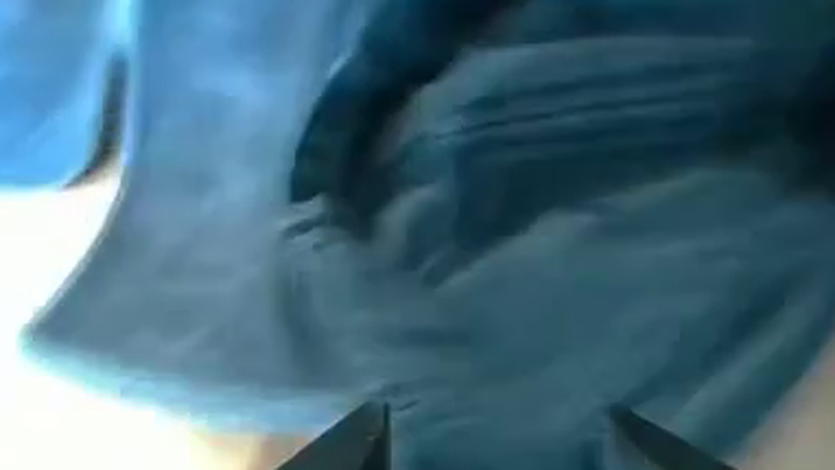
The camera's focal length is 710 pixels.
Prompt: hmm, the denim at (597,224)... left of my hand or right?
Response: That's right.

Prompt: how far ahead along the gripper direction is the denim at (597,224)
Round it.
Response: Approx. 8 cm.

